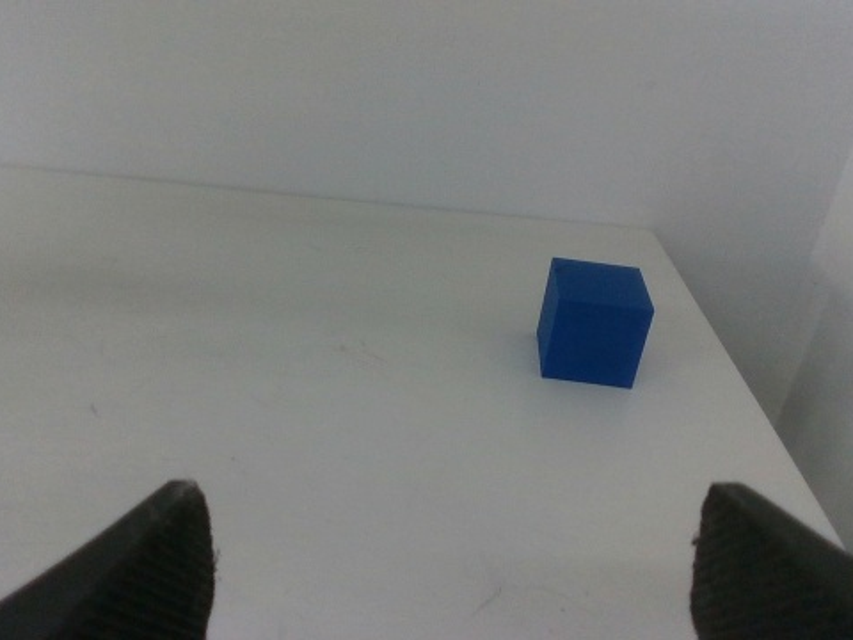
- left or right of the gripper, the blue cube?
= right
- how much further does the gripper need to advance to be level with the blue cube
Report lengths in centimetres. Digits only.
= 30.5
